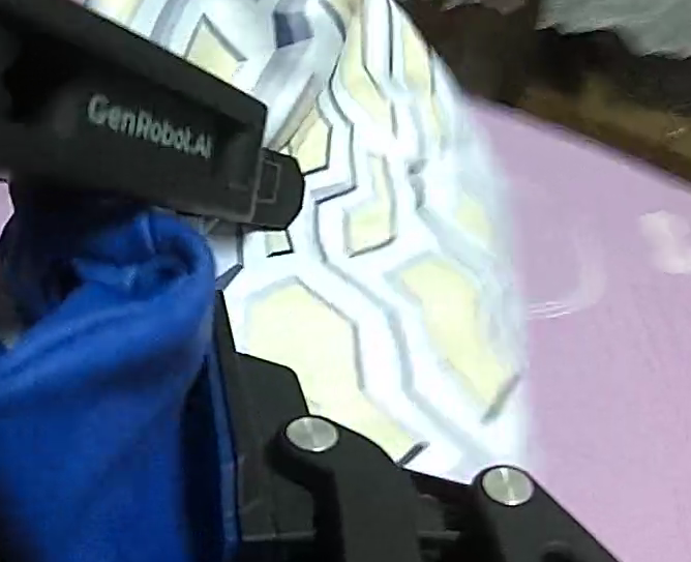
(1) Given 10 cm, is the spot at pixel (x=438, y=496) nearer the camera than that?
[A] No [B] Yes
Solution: B
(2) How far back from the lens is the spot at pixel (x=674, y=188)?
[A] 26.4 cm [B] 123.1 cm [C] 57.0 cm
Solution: C
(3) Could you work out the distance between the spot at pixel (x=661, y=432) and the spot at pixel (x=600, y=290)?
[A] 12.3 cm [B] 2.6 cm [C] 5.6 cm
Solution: A
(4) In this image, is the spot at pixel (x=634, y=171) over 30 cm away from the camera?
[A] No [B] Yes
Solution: B
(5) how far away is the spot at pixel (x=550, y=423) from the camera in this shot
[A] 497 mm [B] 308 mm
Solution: B
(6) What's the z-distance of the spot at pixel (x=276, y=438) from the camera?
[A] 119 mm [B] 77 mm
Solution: B
